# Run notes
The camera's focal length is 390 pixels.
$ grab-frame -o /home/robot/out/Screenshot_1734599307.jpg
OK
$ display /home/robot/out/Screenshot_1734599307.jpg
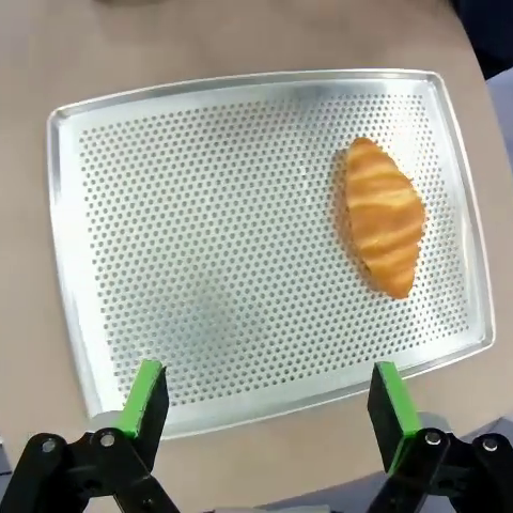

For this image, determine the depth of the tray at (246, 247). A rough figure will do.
331 mm.
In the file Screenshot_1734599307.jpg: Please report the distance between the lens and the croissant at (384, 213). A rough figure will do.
305 mm.
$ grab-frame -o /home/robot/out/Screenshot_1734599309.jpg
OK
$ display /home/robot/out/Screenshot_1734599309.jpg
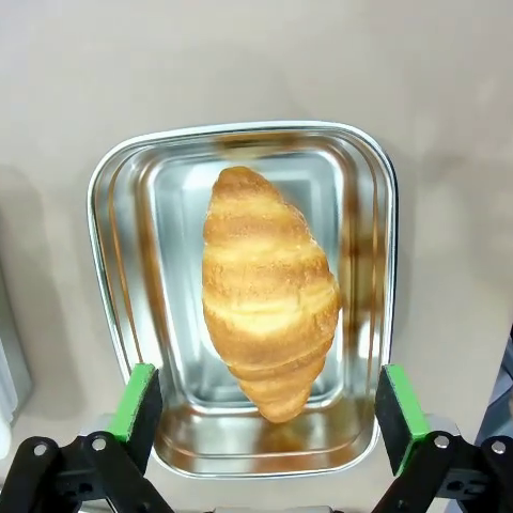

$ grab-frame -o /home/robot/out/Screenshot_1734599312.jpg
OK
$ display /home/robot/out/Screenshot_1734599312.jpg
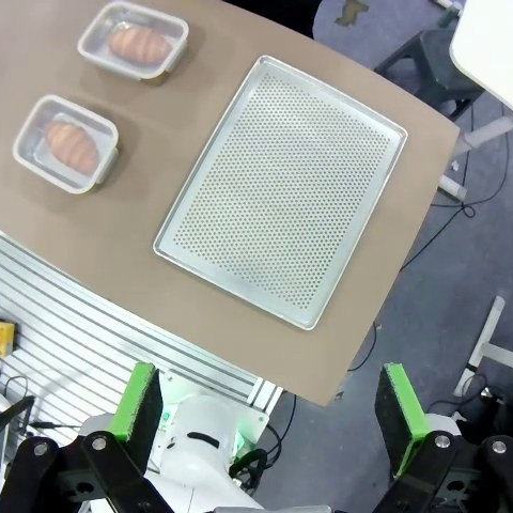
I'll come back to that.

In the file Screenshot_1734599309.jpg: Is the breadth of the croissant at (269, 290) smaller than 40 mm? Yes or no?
No.
